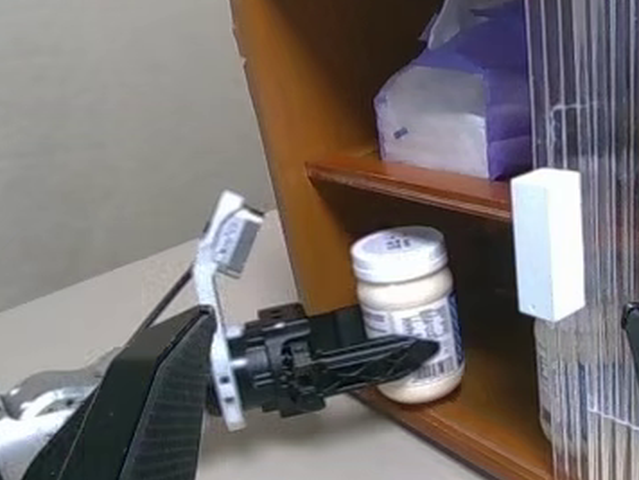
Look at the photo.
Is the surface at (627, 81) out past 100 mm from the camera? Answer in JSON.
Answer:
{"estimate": true}
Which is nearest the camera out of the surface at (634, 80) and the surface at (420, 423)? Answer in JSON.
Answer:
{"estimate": "surface at (634, 80)"}
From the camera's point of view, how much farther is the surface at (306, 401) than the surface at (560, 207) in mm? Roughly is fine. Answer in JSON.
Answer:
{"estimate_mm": 131}
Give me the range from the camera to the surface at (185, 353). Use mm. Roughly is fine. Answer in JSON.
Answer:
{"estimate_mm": 98}
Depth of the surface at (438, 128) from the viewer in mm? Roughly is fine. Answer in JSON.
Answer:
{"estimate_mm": 351}
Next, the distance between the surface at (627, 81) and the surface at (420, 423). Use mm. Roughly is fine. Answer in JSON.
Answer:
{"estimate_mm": 233}
